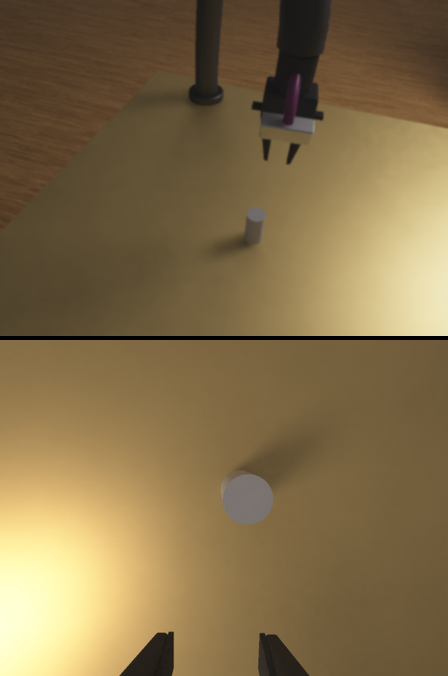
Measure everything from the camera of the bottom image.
For pointing straight at the cylinder at column 245, row 497, is the needed shift up or down in the camera frame?
Up

how far forward along the tool axis is the cylinder at column 245, row 497 relative to the finger tips
Roughly 0.085 m

Is the gripper currently to the right of the cylinder at column 245, row 497, so that it must move left?
Nope

